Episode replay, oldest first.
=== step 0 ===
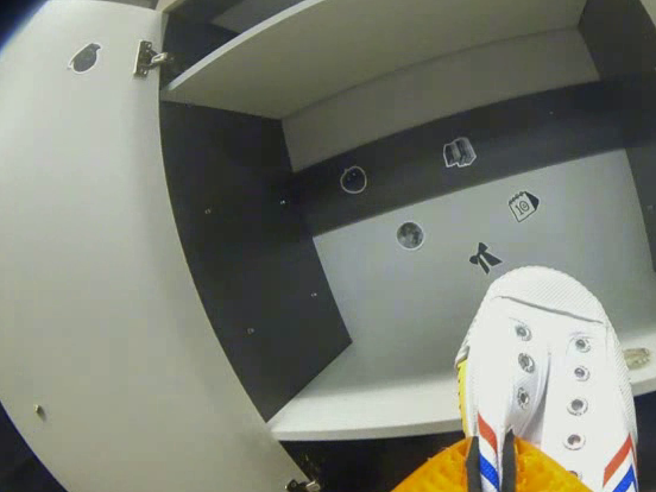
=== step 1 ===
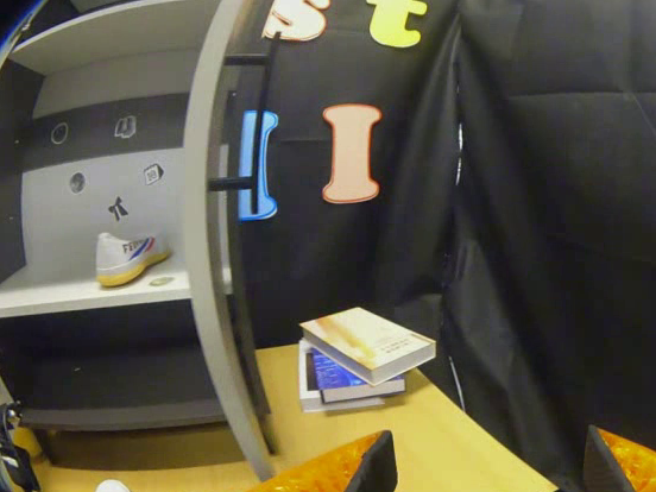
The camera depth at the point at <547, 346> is 29.8 inches.
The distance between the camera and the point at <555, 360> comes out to 28.6 inches.
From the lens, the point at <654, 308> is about 18.7 inches away.
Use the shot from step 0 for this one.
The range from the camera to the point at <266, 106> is 21.6 inches.
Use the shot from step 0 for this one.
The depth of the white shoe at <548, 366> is 5.1 inches.
